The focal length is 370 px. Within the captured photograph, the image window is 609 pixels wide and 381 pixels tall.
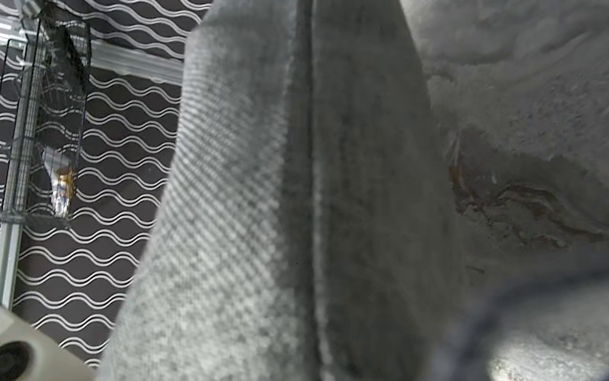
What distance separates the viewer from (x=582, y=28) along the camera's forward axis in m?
0.205

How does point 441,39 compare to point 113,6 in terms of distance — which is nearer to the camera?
point 441,39

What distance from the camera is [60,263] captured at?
0.704m

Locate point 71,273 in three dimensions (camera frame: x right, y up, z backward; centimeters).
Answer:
(-47.9, -15.8, -70.9)

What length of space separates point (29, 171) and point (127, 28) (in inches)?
13.29

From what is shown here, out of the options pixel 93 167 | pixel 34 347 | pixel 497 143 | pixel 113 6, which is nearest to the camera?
pixel 34 347

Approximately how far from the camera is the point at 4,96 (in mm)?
714

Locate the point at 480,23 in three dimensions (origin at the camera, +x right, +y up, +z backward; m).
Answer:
(0.111, 0.098, -0.259)

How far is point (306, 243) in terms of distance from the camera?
70 mm

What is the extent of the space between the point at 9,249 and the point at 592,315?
844 millimetres

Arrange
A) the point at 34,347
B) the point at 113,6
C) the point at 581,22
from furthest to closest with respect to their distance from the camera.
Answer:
the point at 113,6, the point at 581,22, the point at 34,347

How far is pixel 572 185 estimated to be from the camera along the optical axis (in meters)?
0.196

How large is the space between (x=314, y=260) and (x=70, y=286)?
0.814 meters

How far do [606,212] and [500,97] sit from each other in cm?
8.6

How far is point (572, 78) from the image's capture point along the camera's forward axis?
20.4cm

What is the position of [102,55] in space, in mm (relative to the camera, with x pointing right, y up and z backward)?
(-453, 278, -815)

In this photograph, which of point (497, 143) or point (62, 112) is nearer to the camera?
point (497, 143)

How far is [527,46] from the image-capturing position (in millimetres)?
229

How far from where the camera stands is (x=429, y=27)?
301 millimetres

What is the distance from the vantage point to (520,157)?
0.727ft

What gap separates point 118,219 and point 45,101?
10.58 inches

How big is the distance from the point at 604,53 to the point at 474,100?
0.069 meters

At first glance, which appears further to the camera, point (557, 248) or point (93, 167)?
point (93, 167)
